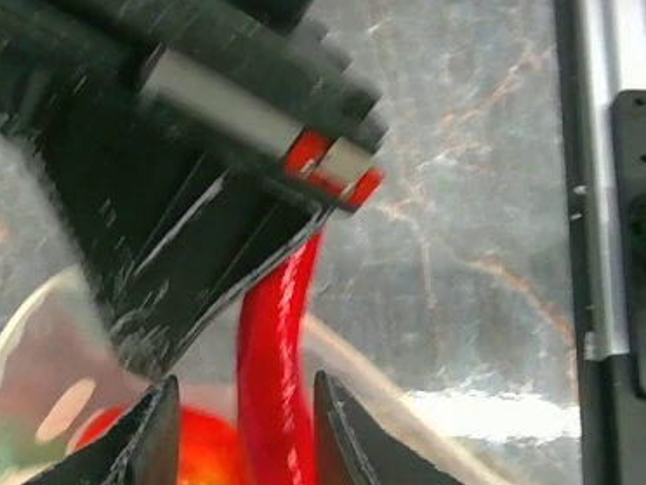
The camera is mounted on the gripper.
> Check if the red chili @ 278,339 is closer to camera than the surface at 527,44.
yes
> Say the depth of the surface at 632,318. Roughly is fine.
Looks like 42 centimeters.
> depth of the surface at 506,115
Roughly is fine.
47 centimeters.
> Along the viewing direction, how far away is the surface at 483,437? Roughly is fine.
Maybe 40 centimeters.
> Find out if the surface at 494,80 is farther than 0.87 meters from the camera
no
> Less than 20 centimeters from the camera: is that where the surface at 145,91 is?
yes
